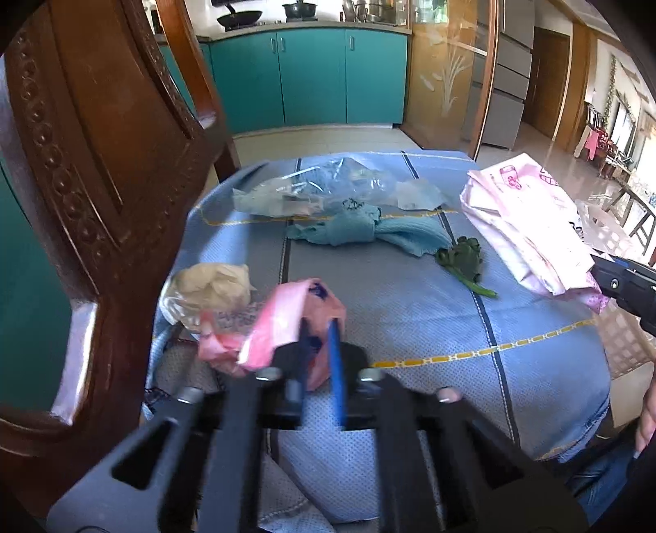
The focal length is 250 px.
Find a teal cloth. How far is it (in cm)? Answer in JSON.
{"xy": [420, 235], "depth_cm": 20.7}
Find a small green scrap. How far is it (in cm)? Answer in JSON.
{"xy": [461, 260], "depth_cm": 19.3}
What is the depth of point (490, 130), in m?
1.41
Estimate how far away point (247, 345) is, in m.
0.12
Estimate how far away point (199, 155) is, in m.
0.20
